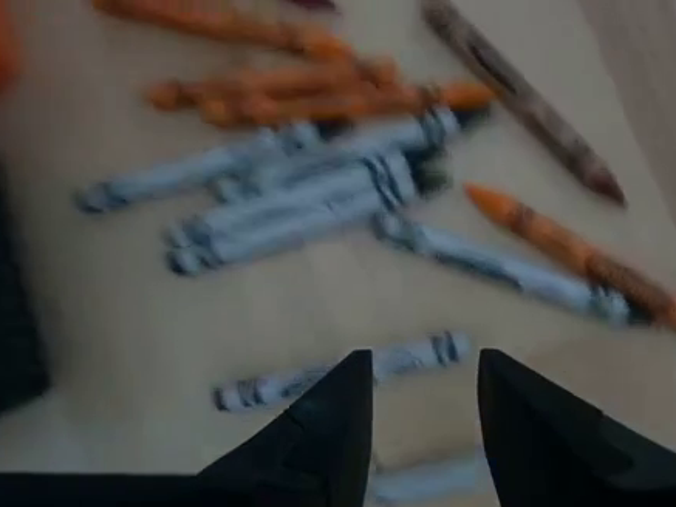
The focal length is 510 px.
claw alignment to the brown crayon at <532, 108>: 3.7 cm to the right; 5.1 cm up
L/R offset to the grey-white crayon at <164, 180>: 8.0 cm to the left
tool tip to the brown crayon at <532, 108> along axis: 7.1 cm
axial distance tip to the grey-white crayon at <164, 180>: 6.6 cm
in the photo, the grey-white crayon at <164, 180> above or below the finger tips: above
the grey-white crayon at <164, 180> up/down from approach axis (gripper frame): 2.9 cm up
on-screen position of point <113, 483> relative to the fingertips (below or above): below
